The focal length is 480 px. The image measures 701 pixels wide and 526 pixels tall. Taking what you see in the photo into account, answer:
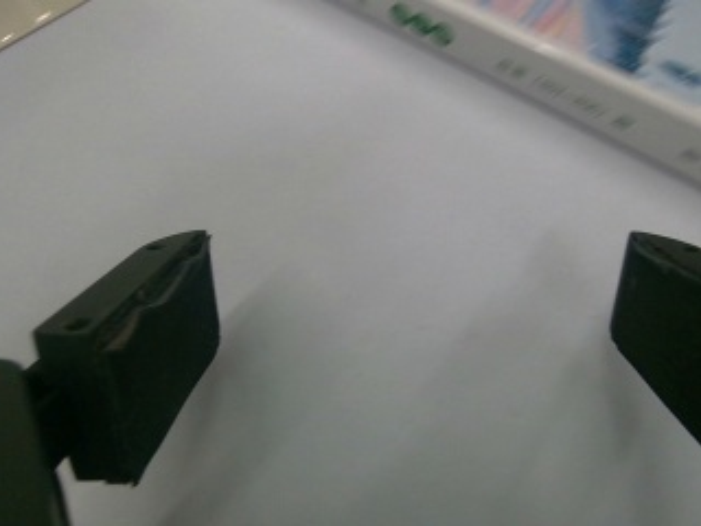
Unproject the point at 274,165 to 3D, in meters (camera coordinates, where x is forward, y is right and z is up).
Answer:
(0.127, -0.020, 0.026)

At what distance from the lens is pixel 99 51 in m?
0.147

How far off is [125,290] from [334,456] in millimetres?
52

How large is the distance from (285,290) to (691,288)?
8.0 cm

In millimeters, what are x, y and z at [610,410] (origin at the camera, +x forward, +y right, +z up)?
(98, 56, -32)

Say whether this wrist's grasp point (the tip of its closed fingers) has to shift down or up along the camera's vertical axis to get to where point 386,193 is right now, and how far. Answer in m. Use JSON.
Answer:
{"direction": "up", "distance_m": 0.024}

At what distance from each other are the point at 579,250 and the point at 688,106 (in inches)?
1.73

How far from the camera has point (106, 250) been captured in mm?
118

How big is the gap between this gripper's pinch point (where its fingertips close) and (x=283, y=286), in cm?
3.4

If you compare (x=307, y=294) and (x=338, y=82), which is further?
(x=338, y=82)

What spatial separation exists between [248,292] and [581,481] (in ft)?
0.268

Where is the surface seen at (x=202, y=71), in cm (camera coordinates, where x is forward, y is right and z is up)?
(14.2, -4.3, 5.7)

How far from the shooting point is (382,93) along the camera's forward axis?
137 millimetres

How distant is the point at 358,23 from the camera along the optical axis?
5.91 inches

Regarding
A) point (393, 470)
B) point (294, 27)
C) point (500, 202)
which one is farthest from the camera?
point (294, 27)

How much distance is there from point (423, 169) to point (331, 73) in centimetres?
4.3

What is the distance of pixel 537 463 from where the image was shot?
9.4 cm

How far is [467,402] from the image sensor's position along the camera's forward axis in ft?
0.326

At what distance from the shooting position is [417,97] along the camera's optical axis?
0.447 feet

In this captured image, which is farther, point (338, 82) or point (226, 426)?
point (338, 82)

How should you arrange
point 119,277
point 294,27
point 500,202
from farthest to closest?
point 294,27 > point 500,202 > point 119,277

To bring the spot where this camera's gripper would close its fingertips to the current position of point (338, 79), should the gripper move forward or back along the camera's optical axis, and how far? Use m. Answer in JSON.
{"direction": "forward", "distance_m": 0.028}

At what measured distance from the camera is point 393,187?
123mm

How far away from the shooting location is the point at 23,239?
0.393 ft

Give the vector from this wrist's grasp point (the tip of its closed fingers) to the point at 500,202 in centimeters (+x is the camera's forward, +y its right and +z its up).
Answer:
(0.9, 2.0, 2.2)

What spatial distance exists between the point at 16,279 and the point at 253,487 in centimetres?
7.4
